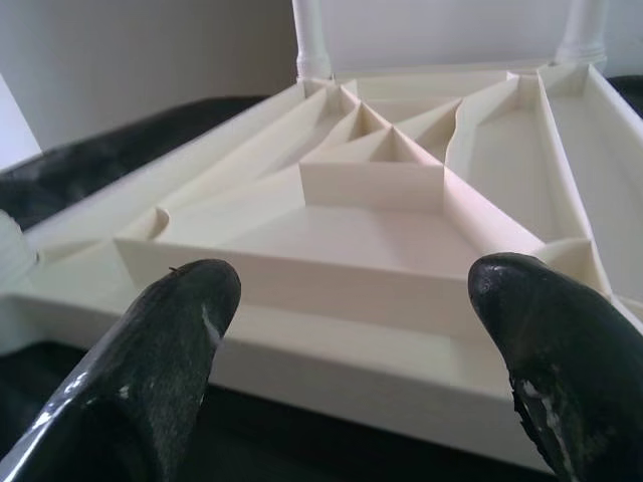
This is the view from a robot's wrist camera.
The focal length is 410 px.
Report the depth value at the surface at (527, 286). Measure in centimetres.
8.0 centimetres
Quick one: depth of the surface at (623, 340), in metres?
0.062 metres
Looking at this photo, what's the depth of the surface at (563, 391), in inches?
2.6 inches
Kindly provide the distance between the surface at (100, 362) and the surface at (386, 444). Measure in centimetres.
10.0 centimetres
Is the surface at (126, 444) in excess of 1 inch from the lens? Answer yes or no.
Yes
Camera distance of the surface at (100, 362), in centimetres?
6.2 centimetres
